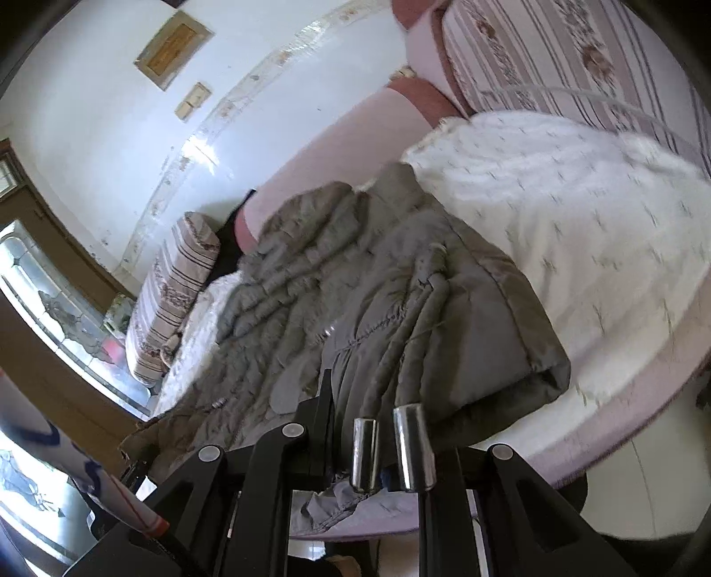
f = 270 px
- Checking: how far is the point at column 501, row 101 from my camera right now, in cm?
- 41.8 cm
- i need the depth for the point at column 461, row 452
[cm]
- 6.7 cm
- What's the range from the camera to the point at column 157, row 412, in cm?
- 66.2 cm
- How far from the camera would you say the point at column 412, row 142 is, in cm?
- 62.2 cm
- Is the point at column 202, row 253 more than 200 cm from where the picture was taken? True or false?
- False
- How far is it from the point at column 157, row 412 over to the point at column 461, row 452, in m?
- 0.930 m
